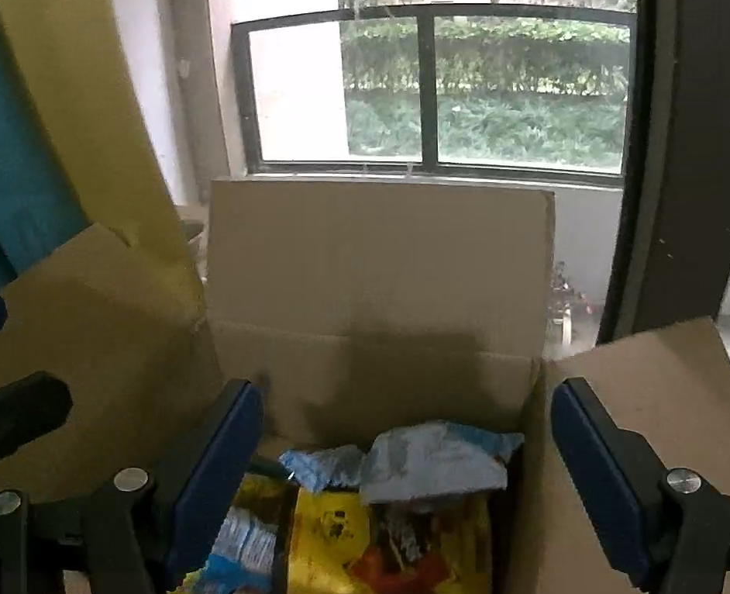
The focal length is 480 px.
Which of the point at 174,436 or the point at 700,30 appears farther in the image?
the point at 174,436

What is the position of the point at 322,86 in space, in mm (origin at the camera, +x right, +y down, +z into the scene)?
(-170, -783, 1666)

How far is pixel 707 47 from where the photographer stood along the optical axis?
0.173m

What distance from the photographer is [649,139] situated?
23.7 centimetres

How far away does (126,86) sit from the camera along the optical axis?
25.0 cm

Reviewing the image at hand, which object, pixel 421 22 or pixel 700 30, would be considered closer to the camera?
pixel 700 30

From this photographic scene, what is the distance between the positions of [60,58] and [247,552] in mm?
332

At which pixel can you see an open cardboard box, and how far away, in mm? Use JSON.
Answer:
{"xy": [375, 276], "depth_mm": 332}

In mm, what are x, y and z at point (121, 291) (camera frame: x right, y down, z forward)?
(-186, 0, 331)

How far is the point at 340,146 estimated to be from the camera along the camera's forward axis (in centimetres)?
178.5

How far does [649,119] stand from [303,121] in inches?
66.46

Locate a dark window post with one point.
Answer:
(683,57)

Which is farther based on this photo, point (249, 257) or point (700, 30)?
point (249, 257)

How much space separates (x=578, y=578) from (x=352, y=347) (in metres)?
0.223

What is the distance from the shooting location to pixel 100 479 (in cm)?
26.6

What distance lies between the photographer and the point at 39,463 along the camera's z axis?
0.753ft

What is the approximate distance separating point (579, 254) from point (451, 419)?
1.468 meters

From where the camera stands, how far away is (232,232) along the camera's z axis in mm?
362

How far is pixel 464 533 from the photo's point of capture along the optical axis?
0.295 m
